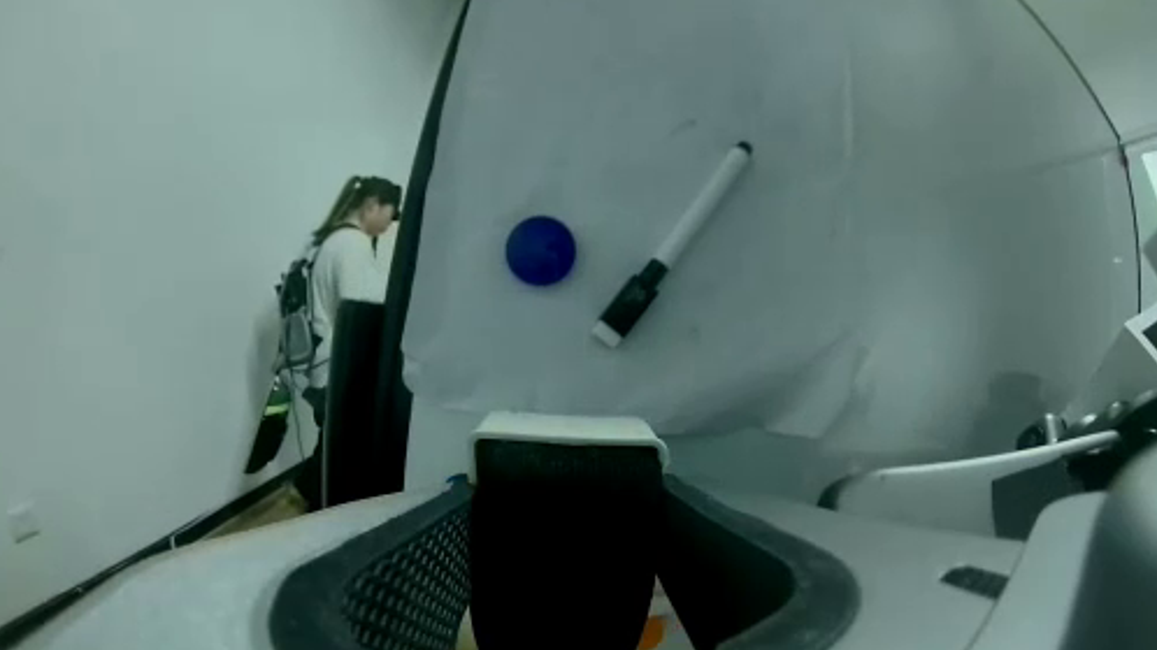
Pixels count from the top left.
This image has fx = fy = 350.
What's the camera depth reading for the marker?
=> 14.4 cm.
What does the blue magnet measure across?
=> 2.9 cm.
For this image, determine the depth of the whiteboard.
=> 14.4 cm.
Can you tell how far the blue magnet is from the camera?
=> 14.5 cm.
